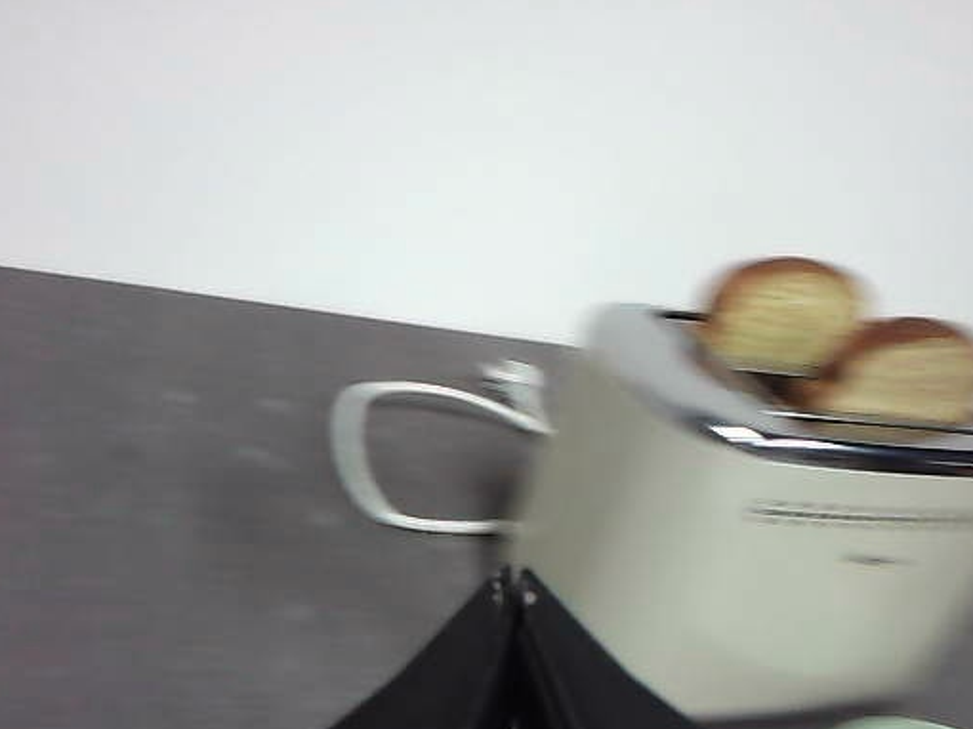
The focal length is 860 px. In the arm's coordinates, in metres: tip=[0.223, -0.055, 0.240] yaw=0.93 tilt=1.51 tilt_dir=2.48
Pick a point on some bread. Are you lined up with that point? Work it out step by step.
Bread: pixel (907, 367)
Where the gripper would land if lowered vertically: below the image
Offset right in the image ≈ 0.188 m
Offset up in the image ≈ 0.258 m
Image right, in the arm's axes = (cos(yaw), sin(yaw)) = (cos(0.93), sin(0.93)) = (0.598, 0.802)
Image up, in the arm's axes = (-sin(yaw), cos(yaw)) = (-0.802, 0.598)
Move = offset right · image right + offset up · image up = 0.188 · (0.598, 0.802) + 0.258 · (-0.802, 0.598) = (-0.094, 0.305) m
Goal = tip + move = (0.223, -0.055) + (-0.094, 0.305) = (0.129, 0.250) m
Distance to move = √((-0.094)² + 0.305²) = 0.319 m
Lined up (within 0.02 m)? 0.319 ≥ 0.02, so no
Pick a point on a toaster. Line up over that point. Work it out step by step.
Toaster: pixel (785, 537)
Where the gripper would land if lowered vertically: below the image
Offset right in the image ≈ 0.147 m
Offset up in the image ≈ 0.214 m
Image right, in the arm's axes = (cos(yaw), sin(yaw)) = (cos(0.93), sin(0.93)) = (0.598, 0.802)
Image up, in the arm's axes = (-sin(yaw), cos(yaw)) = (-0.802, 0.598)
Move = offset right · image right + offset up · image up = 0.147 · (0.598, 0.802) + 0.214 · (-0.802, 0.598) = (-0.084, 0.246) m
Goal = tip + move = (0.223, -0.055) + (-0.084, 0.246) = (0.139, 0.191) m
Distance to move = √((-0.084)² + 0.246²) = 0.260 m
Lined up already (within 0.02 m)? 0.260 ≥ 0.02, so no
